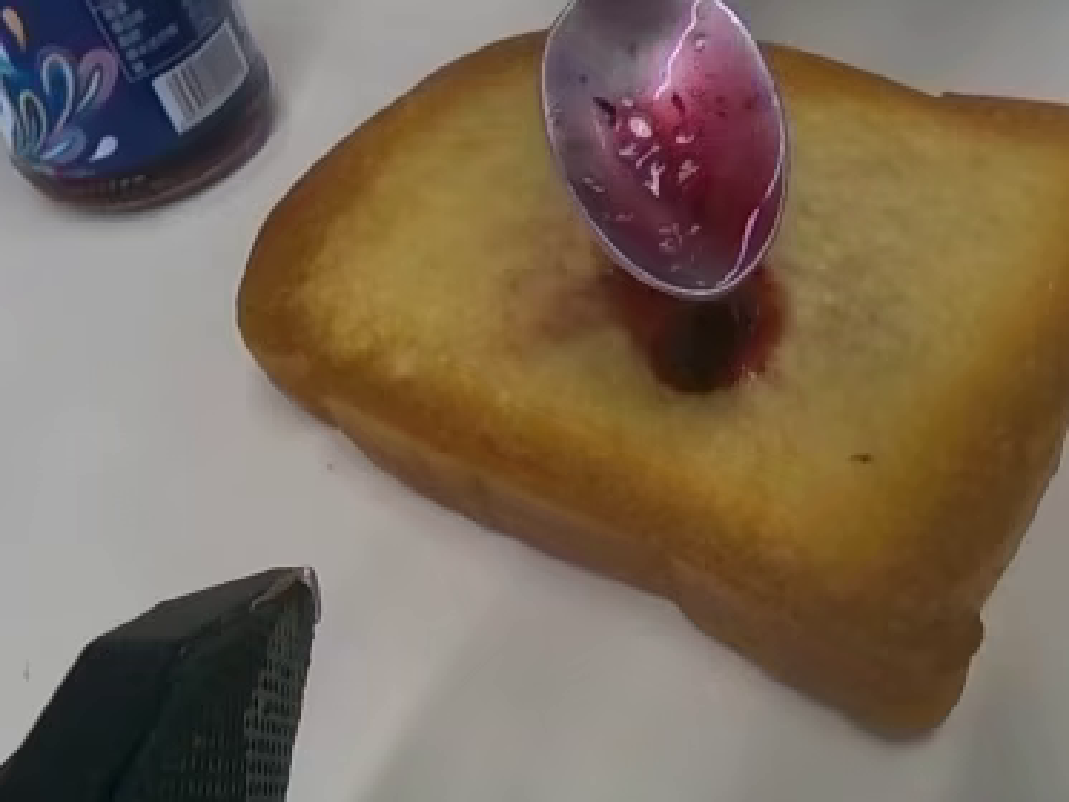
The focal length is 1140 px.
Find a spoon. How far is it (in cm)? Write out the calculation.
Position in the image: (660, 95)
Opposite edges: (546, 105), (725, 8)
Span in the image = √((725 − 546)² + (105 − 8)²) = 204 px
Physical span ≈ 2.4 cm
Distance = focal length × physical span / span in the image = 1140 × 2.4 / 204 = 13.4 cm
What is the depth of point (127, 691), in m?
0.071
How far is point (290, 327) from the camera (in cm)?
17.9
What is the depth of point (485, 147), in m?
0.200
